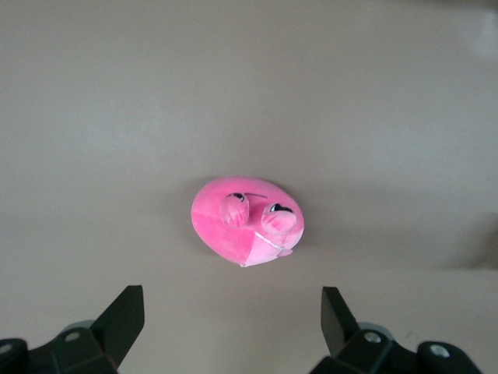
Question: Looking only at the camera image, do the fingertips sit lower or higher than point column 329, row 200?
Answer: lower

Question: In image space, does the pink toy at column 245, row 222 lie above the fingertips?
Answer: yes

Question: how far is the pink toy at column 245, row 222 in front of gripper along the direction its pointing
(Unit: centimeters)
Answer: 26 cm

